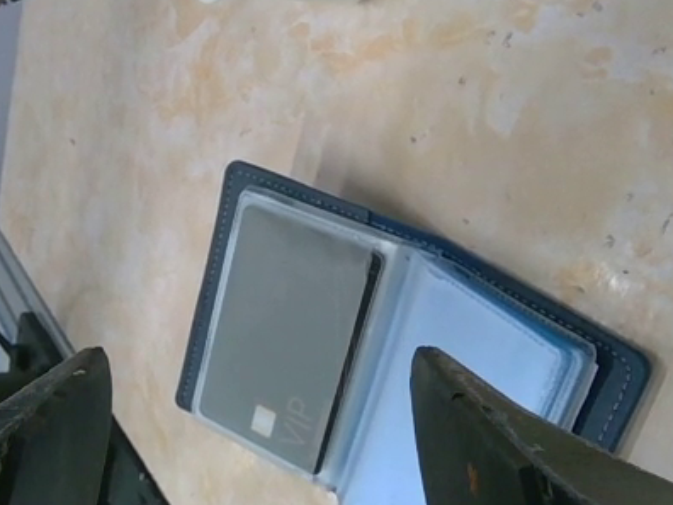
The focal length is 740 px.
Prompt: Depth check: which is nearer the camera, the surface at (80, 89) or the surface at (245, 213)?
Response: the surface at (245, 213)

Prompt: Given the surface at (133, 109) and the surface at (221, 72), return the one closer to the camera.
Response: the surface at (221, 72)

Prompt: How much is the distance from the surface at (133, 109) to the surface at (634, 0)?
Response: 311 mm

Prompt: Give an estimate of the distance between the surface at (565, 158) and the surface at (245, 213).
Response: 109 mm

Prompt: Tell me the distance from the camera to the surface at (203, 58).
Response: 362 mm

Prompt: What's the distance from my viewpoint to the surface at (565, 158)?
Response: 202 mm

